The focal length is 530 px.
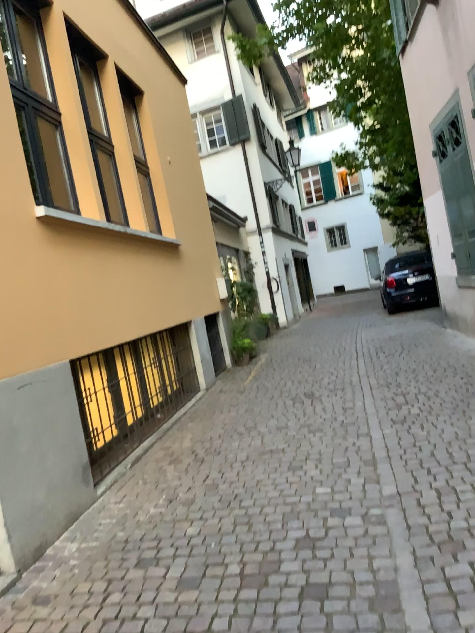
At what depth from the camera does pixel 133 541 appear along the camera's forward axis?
2914mm

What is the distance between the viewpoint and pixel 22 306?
129 inches

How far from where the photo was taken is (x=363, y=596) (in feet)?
6.97

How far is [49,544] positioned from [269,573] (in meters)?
1.43

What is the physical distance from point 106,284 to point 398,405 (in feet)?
8.91

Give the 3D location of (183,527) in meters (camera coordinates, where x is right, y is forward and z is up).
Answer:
(-0.30, 2.98, -1.22)

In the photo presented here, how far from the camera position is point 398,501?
9.34 ft

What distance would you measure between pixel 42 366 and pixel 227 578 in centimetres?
175

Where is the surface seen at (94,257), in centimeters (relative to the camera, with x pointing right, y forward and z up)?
(-119, 444, 44)

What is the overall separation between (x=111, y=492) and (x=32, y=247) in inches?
69.2

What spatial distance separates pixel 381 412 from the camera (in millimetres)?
4461

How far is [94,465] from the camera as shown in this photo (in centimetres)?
385

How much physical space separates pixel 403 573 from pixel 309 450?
1.67m

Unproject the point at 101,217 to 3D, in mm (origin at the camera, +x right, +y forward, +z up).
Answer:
(-1199, 4723, 818)

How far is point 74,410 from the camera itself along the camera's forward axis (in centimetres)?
367

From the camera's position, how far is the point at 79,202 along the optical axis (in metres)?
4.49

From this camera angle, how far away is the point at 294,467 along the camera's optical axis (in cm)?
360

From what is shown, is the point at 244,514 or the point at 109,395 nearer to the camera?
the point at 244,514

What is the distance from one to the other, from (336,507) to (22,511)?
1721 mm
